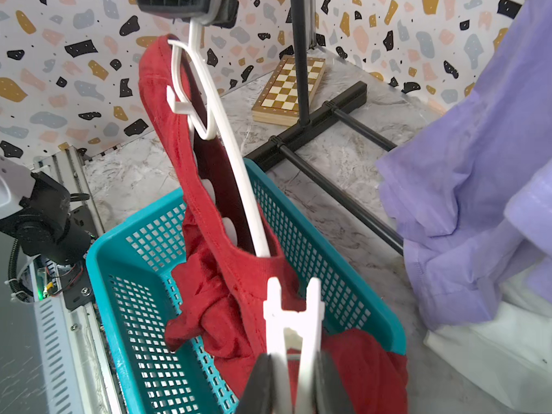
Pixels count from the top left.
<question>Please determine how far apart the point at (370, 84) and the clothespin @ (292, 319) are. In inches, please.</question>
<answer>28.7 in</answer>
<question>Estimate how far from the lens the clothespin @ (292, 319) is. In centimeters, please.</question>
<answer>10.0 cm</answer>
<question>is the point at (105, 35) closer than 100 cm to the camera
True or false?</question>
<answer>true</answer>
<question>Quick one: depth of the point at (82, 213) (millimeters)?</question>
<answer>557 mm</answer>
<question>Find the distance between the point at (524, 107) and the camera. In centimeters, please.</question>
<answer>27.0 cm</answer>
